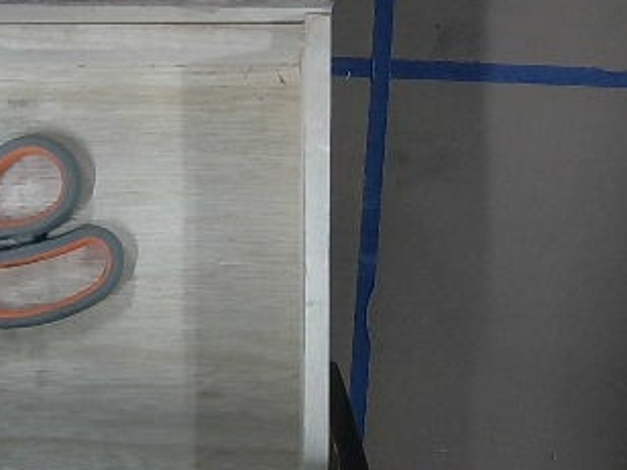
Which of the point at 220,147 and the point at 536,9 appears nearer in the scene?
the point at 220,147

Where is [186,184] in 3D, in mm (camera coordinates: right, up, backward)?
(-53, 21, -390)

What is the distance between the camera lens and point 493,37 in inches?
20.00

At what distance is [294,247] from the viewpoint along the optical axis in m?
0.391

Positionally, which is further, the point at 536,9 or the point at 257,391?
the point at 536,9

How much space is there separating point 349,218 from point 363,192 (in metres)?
0.016

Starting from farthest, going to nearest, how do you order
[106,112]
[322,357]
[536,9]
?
[536,9] > [106,112] > [322,357]

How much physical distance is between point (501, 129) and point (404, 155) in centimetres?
5.4

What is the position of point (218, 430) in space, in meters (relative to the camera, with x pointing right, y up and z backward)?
(-0.040, -0.083, -0.396)

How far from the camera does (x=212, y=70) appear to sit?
15.19 inches

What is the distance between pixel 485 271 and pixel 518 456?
0.108 m

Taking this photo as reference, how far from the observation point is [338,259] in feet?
1.703

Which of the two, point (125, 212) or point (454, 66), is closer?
point (125, 212)

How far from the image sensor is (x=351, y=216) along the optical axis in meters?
0.517

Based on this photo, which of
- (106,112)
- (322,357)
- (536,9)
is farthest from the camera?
(536,9)

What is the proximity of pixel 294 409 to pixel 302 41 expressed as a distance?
151 millimetres

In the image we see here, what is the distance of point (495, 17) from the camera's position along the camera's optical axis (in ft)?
1.662

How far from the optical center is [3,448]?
39.9 centimetres

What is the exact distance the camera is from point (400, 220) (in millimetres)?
518

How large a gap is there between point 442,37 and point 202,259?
0.199m

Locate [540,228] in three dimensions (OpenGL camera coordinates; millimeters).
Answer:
(123, 3, -521)

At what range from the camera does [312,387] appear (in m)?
0.361

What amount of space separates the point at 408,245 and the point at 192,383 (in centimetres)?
17.1
